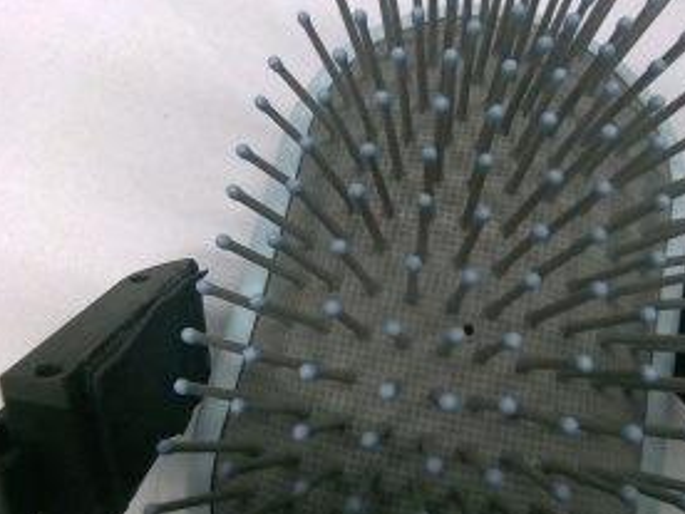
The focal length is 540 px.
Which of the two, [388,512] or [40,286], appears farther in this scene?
[40,286]

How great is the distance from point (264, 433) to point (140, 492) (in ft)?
0.109

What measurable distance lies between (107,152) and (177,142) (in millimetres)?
14

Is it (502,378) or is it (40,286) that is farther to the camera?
(40,286)

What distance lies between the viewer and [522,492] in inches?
2.56

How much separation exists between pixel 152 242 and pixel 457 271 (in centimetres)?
6.4

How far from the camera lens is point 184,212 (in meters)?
0.110

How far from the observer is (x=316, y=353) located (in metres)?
0.075

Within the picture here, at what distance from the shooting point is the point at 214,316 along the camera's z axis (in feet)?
0.326

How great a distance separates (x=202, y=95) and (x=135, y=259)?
0.120 ft

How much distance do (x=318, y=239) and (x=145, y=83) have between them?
63 millimetres

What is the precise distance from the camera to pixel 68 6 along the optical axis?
0.123m

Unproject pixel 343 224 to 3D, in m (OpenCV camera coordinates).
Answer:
(0.000, -0.005, 0.080)

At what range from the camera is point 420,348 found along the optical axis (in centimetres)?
7.3

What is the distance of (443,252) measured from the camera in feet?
0.246

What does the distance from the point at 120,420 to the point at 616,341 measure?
62mm

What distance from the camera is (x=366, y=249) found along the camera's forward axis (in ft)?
0.254

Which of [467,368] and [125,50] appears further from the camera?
[125,50]

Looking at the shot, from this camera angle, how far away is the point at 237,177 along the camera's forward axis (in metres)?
0.111

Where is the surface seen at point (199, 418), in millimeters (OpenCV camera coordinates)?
(-21, 25, 83)

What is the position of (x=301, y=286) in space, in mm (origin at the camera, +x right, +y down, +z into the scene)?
(-6, 4, 79)
